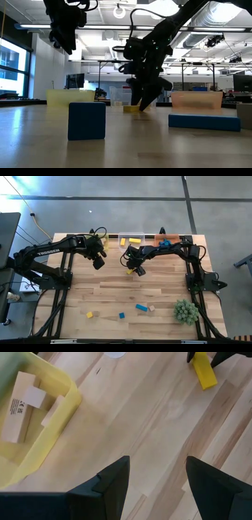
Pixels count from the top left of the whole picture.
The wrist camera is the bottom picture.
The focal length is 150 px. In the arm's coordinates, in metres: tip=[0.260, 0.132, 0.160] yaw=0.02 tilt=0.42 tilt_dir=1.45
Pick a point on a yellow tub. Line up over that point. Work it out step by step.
Yellow tub: pixel (38, 422)
Spot straight below the gripper: (147, 454)
Gap right in the image ~ -0.194 m
Gap up in the image ~ 0.058 m
Image right, in the arm's axes = (cos(yaw), sin(yaw)) = (cos(0.02), sin(0.02)) = (1.000, 0.020)
Image up, in the arm's axes = (-sin(yaw), cos(yaw)) = (-0.020, 1.000)
Move = gap right * image right + gap up * image up = -0.194 * (1.000, 0.020) + 0.058 * (-0.020, 1.000) = (-0.195, 0.054) m
Goal = tip + move = (0.260, 0.132) + (-0.195, 0.054) = (0.065, 0.186) m
Distance to move = sqrt((-0.195)**2 + 0.054**2) = 0.202 m
Lined up already (within 0.02 m)? 0.202 >= 0.02, so no
